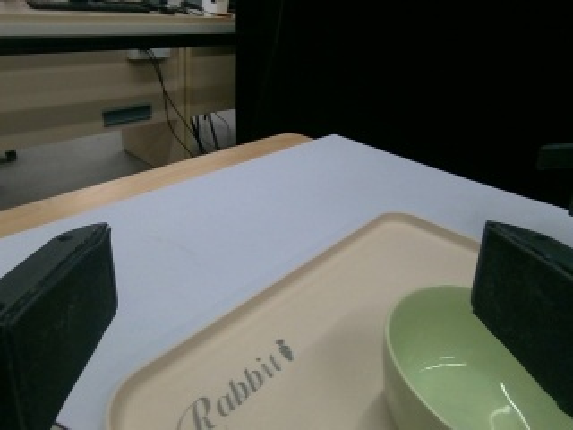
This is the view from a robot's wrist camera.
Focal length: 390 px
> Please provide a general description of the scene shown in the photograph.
A beige tray bearing the word "Rabbit" rests on a white surface, with a light green bowl on its right side. Two dark gripper fingers appear at the left and right edges of the view. In the background there are desks with hanging cables and a large black area.
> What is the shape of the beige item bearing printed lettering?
It appears to be rectangular with rounded corners.
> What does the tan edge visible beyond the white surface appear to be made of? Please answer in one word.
Wood
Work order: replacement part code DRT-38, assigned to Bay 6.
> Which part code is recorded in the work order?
DRT-38
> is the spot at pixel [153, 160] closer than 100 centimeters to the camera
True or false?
False
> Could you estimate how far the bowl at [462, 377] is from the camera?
The depth at the bowl at [462, 377] is 26.7 centimeters.
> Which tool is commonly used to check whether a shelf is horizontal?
A spirit level
